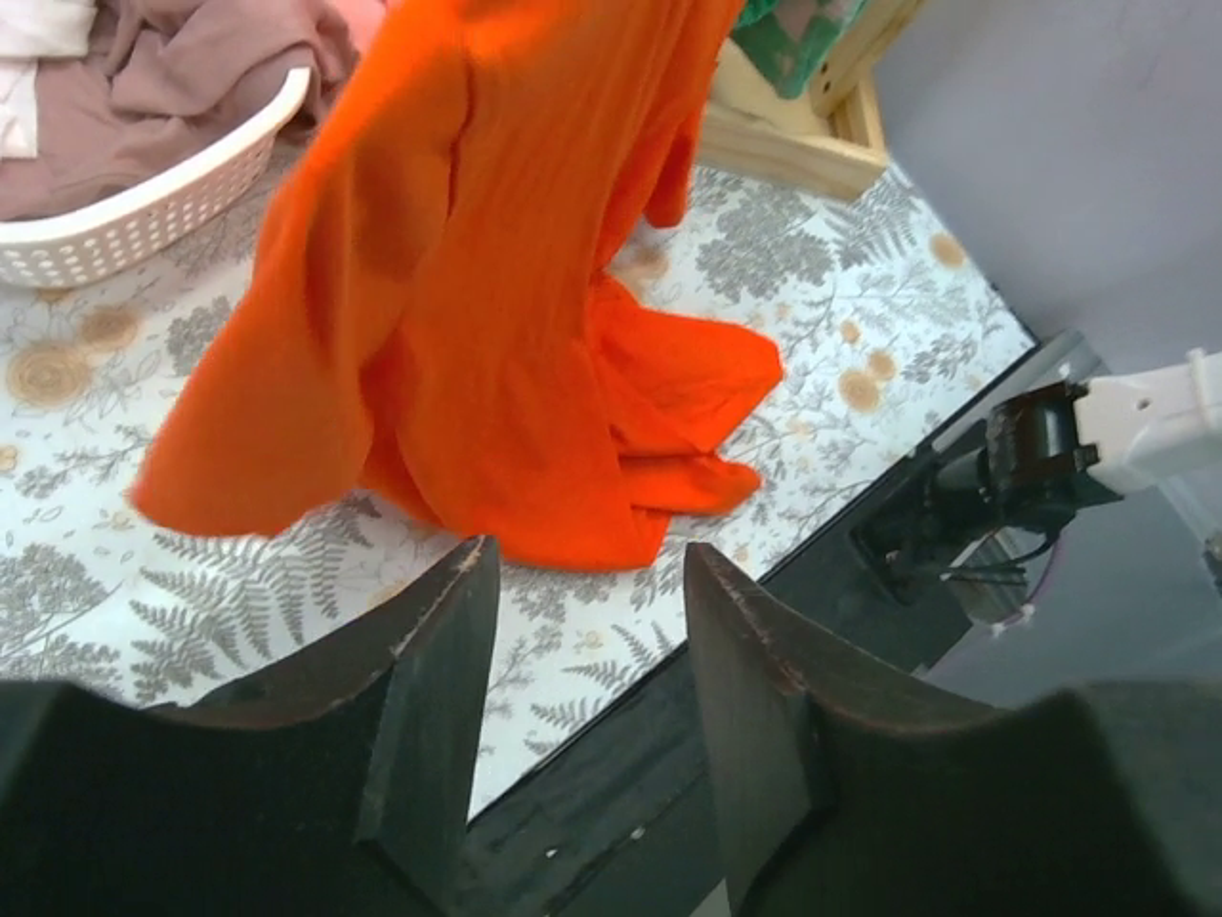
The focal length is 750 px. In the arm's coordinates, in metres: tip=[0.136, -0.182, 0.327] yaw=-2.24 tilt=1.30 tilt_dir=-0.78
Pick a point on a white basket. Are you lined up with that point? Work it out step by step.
White basket: pixel (83, 247)
Going straight down, the gripper lands at: (386, 699)
Offset right in the image ≈ -0.187 m
Offset up in the image ≈ 0.212 m
Image right, in the arm's axes = (cos(yaw), sin(yaw)) = (cos(-2.24), sin(-2.24)) = (-0.620, -0.784)
Image up, in the arm's axes = (-sin(yaw), cos(yaw)) = (0.784, -0.620)
Move = offset right * image right + offset up * image up = -0.187 * (-0.620, -0.784) + 0.212 * (0.784, -0.620) = (0.282, 0.015) m
Target = tip + move = (0.136, -0.182) + (0.282, 0.015) = (0.418, -0.167) m
Length of the move = sqrt(0.282^2 + 0.015^2) = 0.282 m
Lined up (within 0.02 m)? 0.282 >= 0.02, so no
